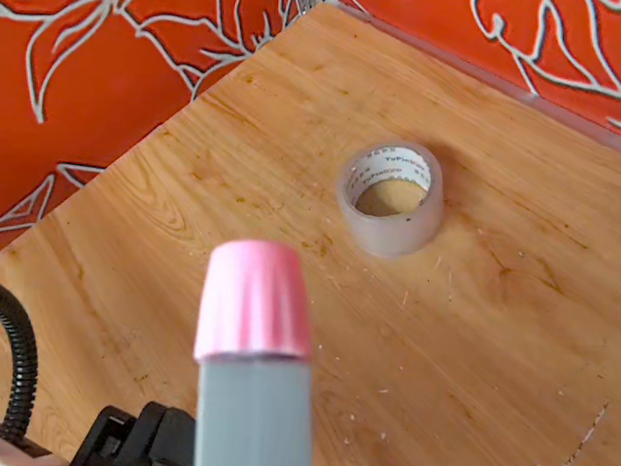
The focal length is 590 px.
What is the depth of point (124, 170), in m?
0.72
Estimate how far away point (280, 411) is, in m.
0.07
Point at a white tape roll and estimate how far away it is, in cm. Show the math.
Location: (389, 234)
Endpoints: (376, 146), (411, 252)
Apparent span = √((411 - 376)² + (252 - 146)²) = 112 px
Real span ≈ 10.2 cm
Distance from the camera = focal length · real span / apparent span = 590 · 10.2 / 112 = 53.7 cm
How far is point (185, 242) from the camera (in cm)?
62.6
